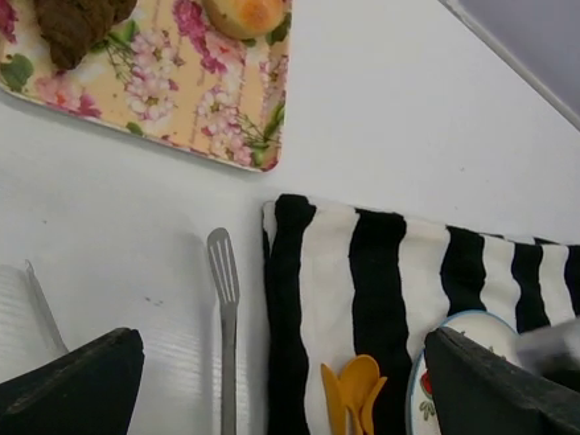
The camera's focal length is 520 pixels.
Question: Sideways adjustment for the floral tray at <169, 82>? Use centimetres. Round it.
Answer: 9 to the left

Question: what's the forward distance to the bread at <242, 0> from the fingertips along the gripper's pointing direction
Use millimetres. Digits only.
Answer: 336

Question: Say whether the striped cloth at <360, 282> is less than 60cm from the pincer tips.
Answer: yep

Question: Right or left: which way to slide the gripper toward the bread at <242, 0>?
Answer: left

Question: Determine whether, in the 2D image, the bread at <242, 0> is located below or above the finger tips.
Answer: above

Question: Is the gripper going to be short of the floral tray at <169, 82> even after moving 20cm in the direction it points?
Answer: yep

